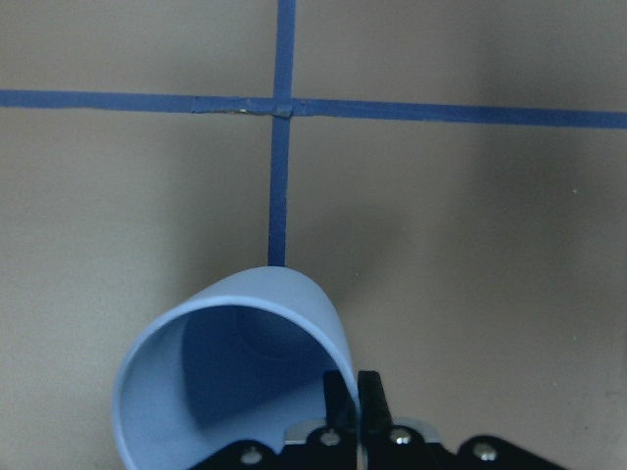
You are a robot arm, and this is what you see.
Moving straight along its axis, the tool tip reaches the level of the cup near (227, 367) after 6.0 centimeters.
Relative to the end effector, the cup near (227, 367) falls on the left.
